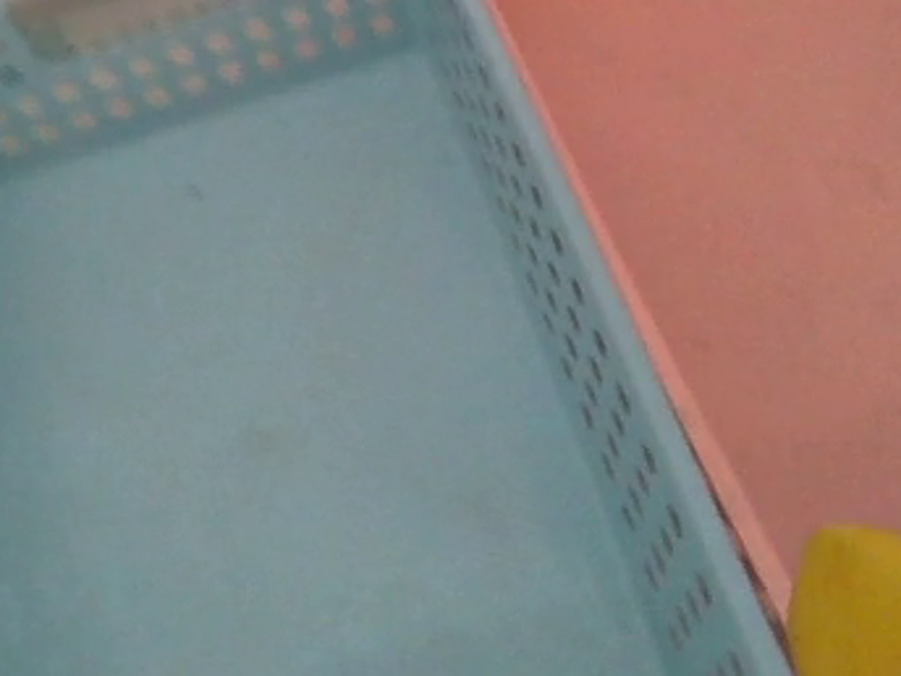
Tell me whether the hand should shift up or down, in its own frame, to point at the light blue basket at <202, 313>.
In the gripper frame, the vertical direction toward the light blue basket at <202, 313> is down.
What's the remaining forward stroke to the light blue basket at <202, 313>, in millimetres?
Roughly 232 mm.
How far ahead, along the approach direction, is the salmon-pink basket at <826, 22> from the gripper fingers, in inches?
That'd be 11.8 in.
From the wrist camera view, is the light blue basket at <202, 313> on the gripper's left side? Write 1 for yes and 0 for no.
1
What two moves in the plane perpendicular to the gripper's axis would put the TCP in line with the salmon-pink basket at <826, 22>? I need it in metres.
The gripper should go 0.189 m right and 0.036 m down.
